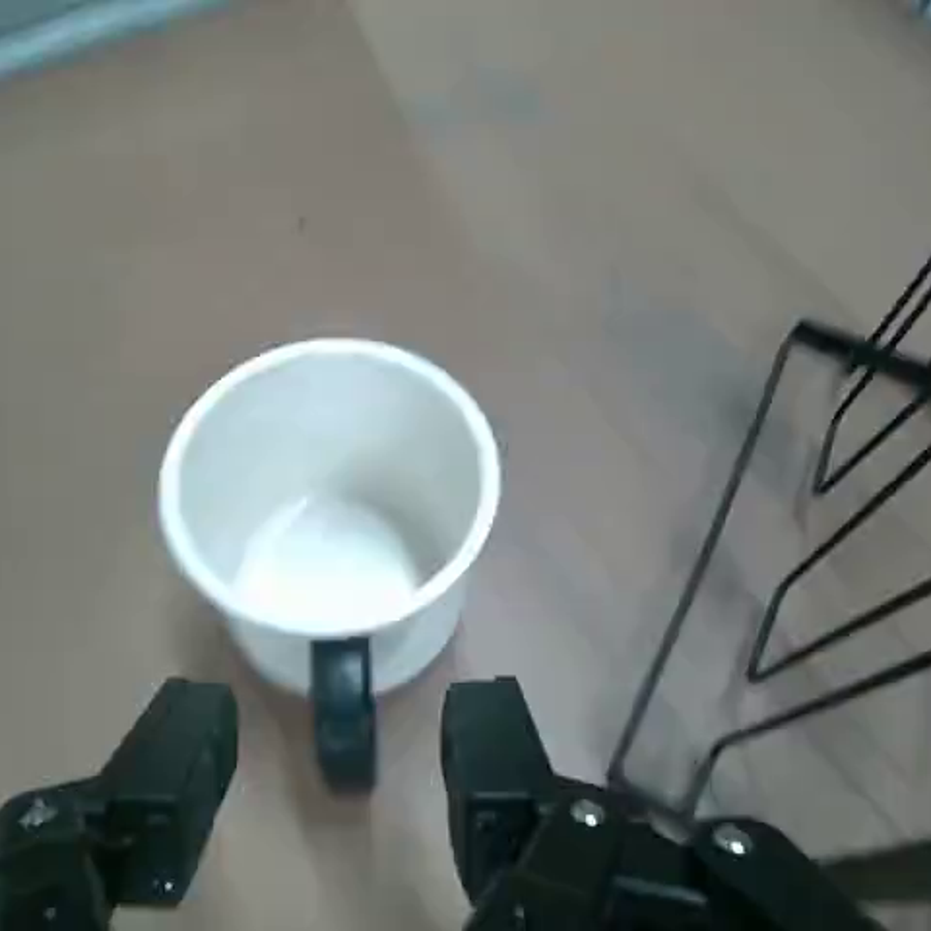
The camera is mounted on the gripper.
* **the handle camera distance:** 0.189 m.
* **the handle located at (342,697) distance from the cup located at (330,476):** 0.112 m.
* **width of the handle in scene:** 0.015 m.
